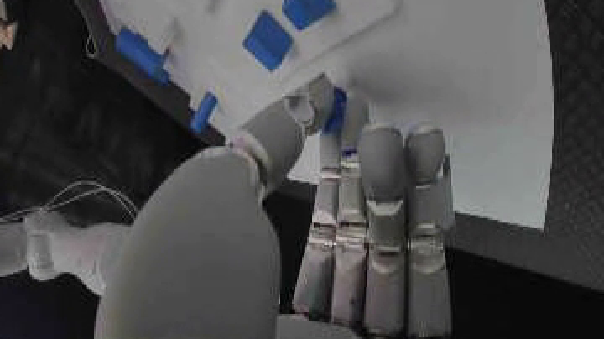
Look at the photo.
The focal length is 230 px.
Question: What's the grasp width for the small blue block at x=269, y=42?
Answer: Maybe 0.8 in.

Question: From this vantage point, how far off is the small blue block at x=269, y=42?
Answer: 4.3 in from the camera.

